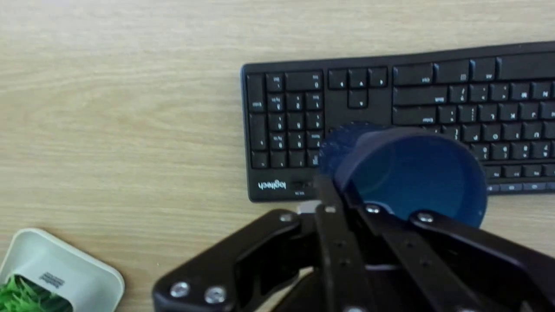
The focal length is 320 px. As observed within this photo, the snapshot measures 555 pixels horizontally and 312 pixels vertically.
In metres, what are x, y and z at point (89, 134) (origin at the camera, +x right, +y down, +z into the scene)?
(-0.208, -0.025, 0.351)

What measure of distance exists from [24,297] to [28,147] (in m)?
0.158

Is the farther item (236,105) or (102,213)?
(102,213)

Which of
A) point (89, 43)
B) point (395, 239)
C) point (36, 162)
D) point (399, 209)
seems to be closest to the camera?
point (395, 239)

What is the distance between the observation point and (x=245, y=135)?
32.4cm

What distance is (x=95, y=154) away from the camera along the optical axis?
355 mm

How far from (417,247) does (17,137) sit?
42.3 cm

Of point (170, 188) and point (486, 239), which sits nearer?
point (486, 239)

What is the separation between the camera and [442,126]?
314 mm

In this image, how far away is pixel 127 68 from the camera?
33.6cm

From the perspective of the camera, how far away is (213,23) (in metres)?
0.324

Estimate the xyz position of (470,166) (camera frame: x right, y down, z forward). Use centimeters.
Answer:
(10.1, 0.5, 16.7)

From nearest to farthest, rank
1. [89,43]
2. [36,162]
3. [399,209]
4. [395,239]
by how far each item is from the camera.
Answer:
[395,239] < [399,209] < [89,43] < [36,162]

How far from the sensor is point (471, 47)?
1.043 feet

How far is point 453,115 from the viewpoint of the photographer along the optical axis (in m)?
0.310

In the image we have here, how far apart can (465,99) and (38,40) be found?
437 millimetres

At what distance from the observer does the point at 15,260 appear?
0.369 metres

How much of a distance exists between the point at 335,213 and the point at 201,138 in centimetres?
25.0

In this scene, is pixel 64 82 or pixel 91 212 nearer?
pixel 64 82

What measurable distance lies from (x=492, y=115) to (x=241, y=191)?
0.872 ft

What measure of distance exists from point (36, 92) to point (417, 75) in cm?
39.7

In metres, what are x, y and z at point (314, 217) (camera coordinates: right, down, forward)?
(0.015, 0.024, 0.130)

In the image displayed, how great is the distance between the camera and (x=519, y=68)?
300mm
